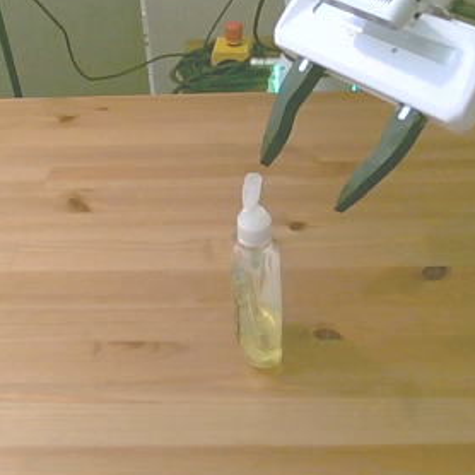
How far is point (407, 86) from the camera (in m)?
0.532
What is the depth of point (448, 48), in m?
0.524
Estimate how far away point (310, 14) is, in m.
0.603
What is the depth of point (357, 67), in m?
0.561
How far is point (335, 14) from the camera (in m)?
0.591
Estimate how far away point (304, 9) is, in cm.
60.7
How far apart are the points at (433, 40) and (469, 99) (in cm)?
6.1
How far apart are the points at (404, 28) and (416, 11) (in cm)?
1.6
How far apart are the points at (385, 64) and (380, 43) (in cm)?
2.0
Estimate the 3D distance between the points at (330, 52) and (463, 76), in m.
0.118
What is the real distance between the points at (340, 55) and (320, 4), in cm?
5.9
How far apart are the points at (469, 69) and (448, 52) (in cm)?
2.4
